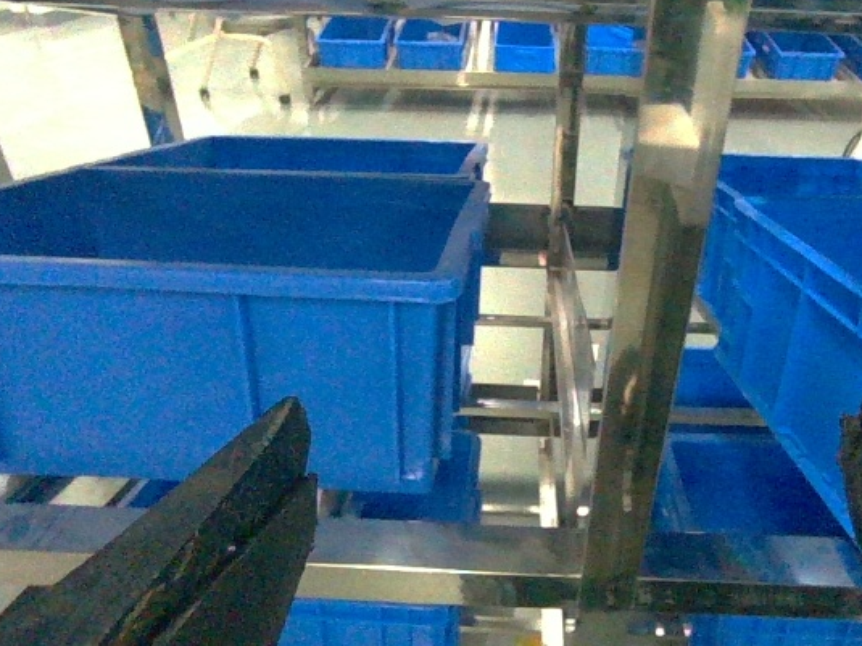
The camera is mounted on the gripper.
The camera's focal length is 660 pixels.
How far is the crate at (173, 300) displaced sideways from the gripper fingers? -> Left 23.0 cm
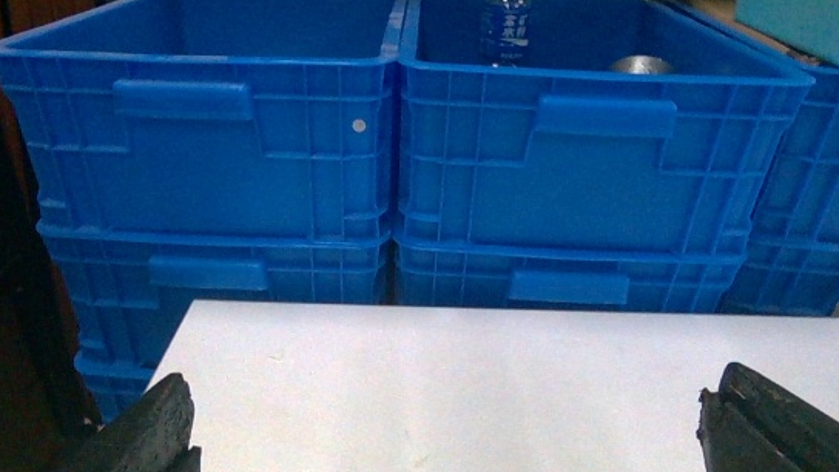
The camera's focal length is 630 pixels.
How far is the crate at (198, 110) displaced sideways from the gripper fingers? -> Left 15.8 cm
